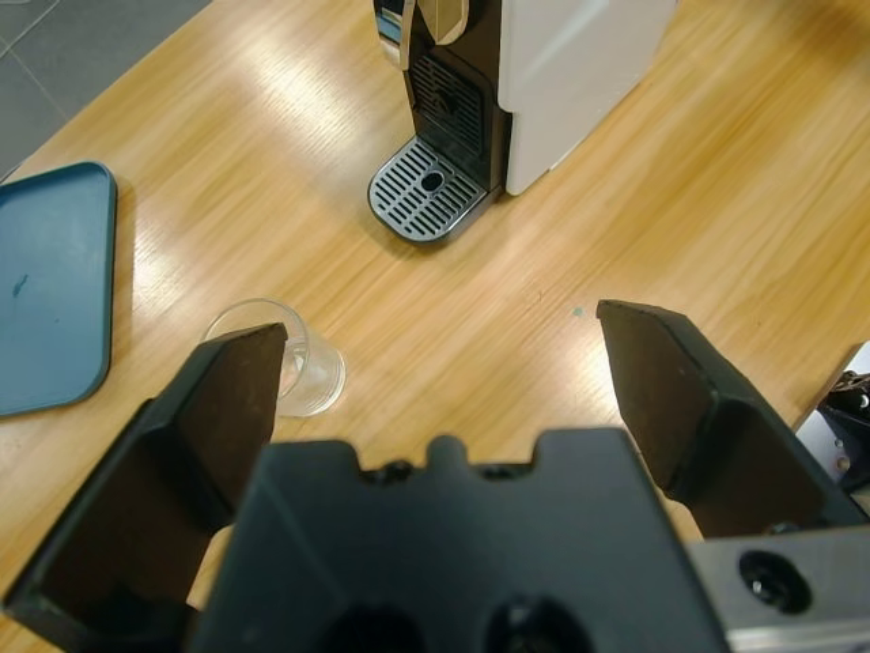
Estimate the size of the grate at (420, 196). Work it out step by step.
Physical size ≈ 7.2 cm
Edge pixels: (394, 229), (447, 164)
Size in the image = √((447 - 394)² + (229 - 164)²) = 84 px
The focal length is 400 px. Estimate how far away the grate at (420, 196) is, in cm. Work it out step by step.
Distance = focal length × physical size / size in the image = 400 × 7.2 / 84 = 34.3 cm
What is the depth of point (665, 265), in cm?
32.5
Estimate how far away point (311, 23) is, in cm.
41.7
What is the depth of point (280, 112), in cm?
39.4
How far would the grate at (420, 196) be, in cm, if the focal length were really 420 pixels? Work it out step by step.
Distance = focal length × physical size / size in the image = 420 × 7.2 / 84 = 36.0 cm
